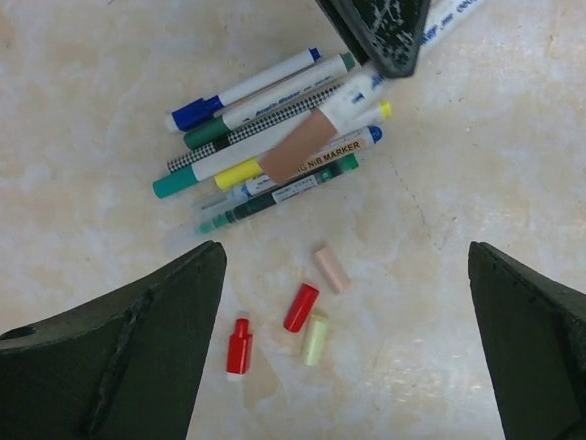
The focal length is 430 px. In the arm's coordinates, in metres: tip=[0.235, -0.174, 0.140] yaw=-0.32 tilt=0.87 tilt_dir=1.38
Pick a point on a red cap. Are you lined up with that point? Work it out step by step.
Red cap: at (300, 306)
Going straight down, the gripper lands at: (377, 228)
Gap right in the image: about -0.048 m
Gap up in the image: about -0.050 m
Image right, in the arm's axes = (cos(yaw), sin(yaw)) = (cos(-0.32), sin(-0.32)) = (0.949, -0.315)
Image up, in the arm's axes = (-sin(yaw), cos(yaw)) = (0.315, 0.949)
Move = gap right * image right + gap up * image up = -0.048 * (0.949, -0.315) + (-0.050) * (0.315, 0.949) = (-0.061, -0.032) m
Target = tip + move = (0.235, -0.174) + (-0.061, -0.032) = (0.174, -0.206) m
Distance to move = sqrt((-0.061)^2 + (-0.032)^2) = 0.069 m
Lined up (within 0.02 m)? 0.069 >= 0.02, so no
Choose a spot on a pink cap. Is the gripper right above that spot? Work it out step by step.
Pink cap: at (331, 269)
Going straight down, the gripper lands at: (377, 228)
Gap right in the image: about -0.027 m
Gap up in the image: about -0.026 m
Image right, in the arm's axes = (cos(yaw), sin(yaw)) = (cos(-0.32), sin(-0.32)) = (0.949, -0.315)
Image up, in the arm's axes = (-sin(yaw), cos(yaw)) = (0.315, 0.949)
Move = gap right * image right + gap up * image up = -0.027 * (0.949, -0.315) + (-0.026) * (0.315, 0.949) = (-0.034, -0.016) m
Target = tip + move = (0.235, -0.174) + (-0.034, -0.016) = (0.201, -0.190) m
Distance to move = sqrt((-0.034)^2 + (-0.016)^2) = 0.038 m
Lined up (within 0.02 m)? 0.038 >= 0.02, so no
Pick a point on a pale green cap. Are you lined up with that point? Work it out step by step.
Pale green cap: at (317, 338)
Going straight down, the gripper lands at: (377, 228)
Gap right in the image: about -0.037 m
Gap up in the image: about -0.070 m
Image right, in the arm's axes = (cos(yaw), sin(yaw)) = (cos(-0.32), sin(-0.32)) = (0.949, -0.315)
Image up, in the arm's axes = (-sin(yaw), cos(yaw)) = (0.315, 0.949)
Move = gap right * image right + gap up * image up = -0.037 * (0.949, -0.315) + (-0.070) * (0.315, 0.949) = (-0.057, -0.055) m
Target = tip + move = (0.235, -0.174) + (-0.057, -0.055) = (0.178, -0.229) m
Distance to move = sqrt((-0.057)^2 + (-0.055)^2) = 0.079 m
Lined up (within 0.02 m)? 0.079 >= 0.02, so no
